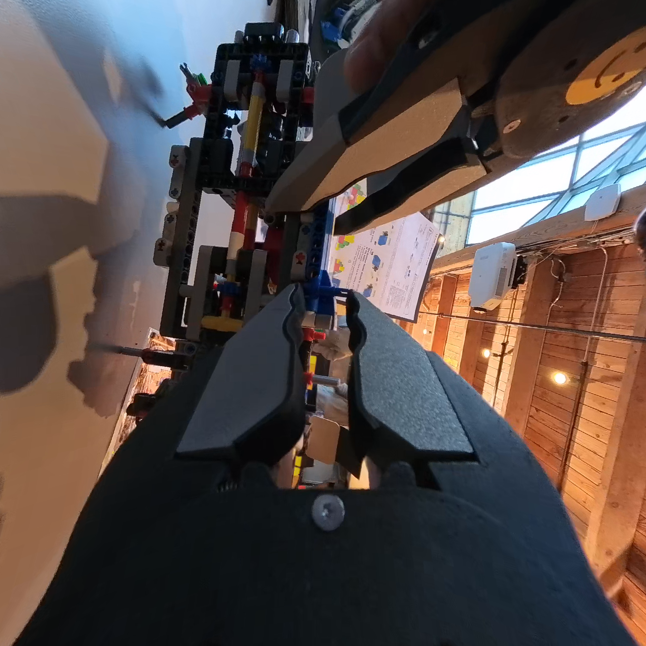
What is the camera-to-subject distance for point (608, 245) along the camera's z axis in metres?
2.608

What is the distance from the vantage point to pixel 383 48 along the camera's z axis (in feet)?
0.342

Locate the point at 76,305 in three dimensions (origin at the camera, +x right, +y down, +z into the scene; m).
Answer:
(-0.121, -0.009, 0.138)

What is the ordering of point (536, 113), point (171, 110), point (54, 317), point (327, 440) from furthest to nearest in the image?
point (327, 440)
point (171, 110)
point (54, 317)
point (536, 113)

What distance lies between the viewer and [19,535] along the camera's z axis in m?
0.128

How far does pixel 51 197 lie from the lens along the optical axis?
11.8 cm

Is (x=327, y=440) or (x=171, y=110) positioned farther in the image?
(x=327, y=440)

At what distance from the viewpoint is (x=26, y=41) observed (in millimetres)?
100

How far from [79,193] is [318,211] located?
11.2 cm

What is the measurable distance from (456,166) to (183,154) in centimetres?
14.9

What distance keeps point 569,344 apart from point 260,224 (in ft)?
12.335

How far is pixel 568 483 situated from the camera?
273.9 centimetres

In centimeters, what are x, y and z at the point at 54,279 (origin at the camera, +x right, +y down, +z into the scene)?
(-11.9, -1.9, 12.5)

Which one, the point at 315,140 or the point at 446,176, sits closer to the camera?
the point at 315,140

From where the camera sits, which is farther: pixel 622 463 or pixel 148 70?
pixel 622 463

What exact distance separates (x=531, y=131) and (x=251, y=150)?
137mm

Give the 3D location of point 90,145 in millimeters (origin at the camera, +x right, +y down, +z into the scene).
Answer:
(-109, -84, 131)

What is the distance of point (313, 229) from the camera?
0.148 meters

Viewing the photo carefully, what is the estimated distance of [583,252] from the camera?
292.6 cm

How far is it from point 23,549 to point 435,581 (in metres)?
0.190

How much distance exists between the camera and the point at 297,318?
0.114 meters

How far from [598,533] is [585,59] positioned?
339.7 cm

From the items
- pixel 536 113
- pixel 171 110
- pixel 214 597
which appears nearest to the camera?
pixel 214 597
